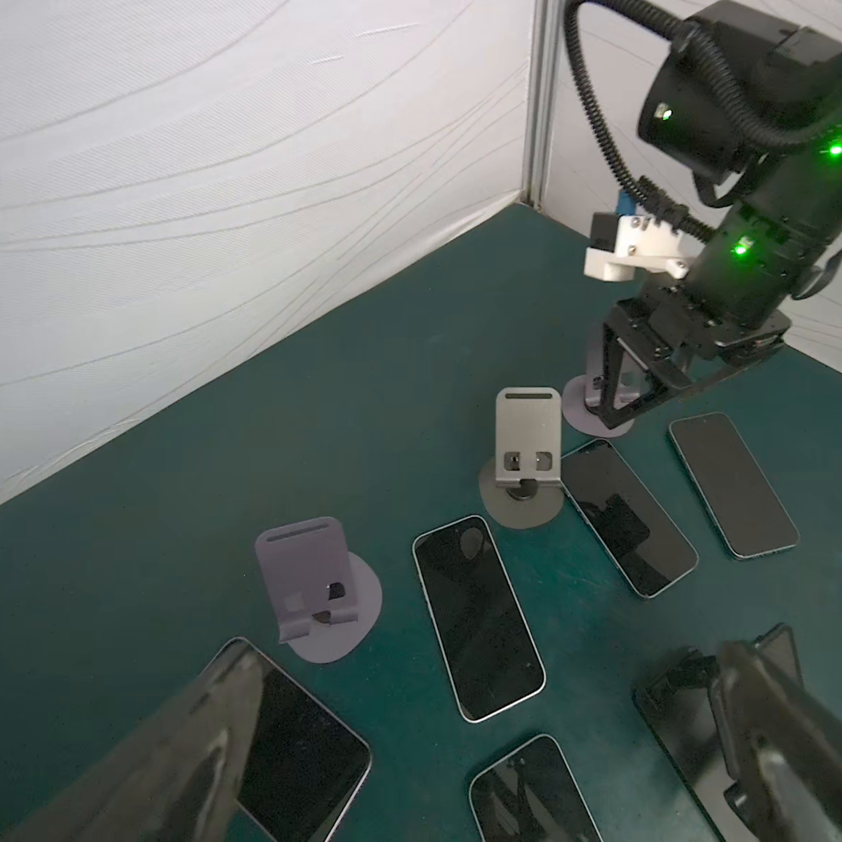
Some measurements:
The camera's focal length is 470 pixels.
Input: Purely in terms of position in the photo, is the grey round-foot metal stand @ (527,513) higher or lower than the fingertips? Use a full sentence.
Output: In the photo, the grey round-foot metal stand @ (527,513) appears higher than the fingertips.
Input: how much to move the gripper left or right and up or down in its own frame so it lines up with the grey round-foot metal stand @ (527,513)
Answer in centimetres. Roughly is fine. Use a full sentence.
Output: The alignment correction needed for the grey round-foot metal stand @ (527,513) in the tool frame is 4 centimetres to the right and 20 centimetres down.
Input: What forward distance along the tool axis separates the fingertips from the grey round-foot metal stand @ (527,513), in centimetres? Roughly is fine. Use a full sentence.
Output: Projected onto the approach axis, the distance from the fingertips to the grey round-foot metal stand @ (527,513) comes to 30 centimetres.
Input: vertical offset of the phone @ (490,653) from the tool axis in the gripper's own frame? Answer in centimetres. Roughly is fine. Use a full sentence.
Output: In the gripper's own frame, the vertical correction needed to align with the phone @ (490,653) is 25 centimetres down.
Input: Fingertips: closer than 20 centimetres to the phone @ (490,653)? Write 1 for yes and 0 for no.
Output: 0
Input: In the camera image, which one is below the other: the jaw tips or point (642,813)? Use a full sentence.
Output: Point (642,813) appears below the jaw tips in the camera image.
